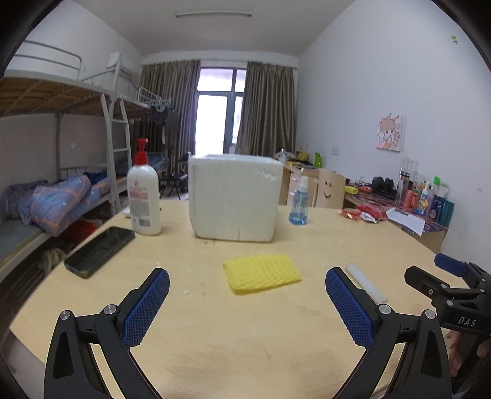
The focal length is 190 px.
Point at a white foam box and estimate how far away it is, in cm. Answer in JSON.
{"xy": [234, 196], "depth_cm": 34.6}
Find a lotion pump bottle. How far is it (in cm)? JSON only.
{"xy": [144, 193], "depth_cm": 32.8}
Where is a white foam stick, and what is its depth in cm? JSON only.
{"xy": [365, 282], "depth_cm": 25.5}
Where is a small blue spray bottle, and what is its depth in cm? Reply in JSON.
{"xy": [300, 202], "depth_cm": 47.2}
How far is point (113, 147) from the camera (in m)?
2.66
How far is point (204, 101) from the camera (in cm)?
333.7
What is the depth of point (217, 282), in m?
0.26
